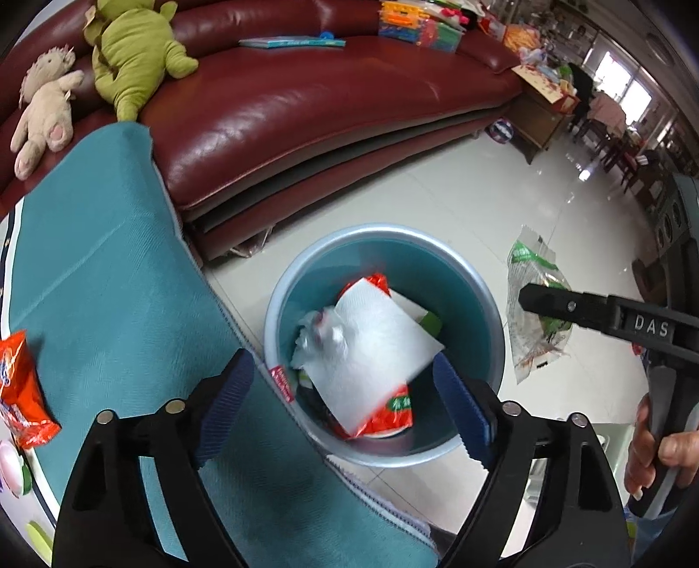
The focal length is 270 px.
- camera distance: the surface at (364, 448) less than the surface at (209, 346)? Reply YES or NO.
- NO
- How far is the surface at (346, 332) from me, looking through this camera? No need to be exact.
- It's about 28 cm away.
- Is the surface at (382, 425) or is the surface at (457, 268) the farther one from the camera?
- The surface at (457, 268), I'd say.
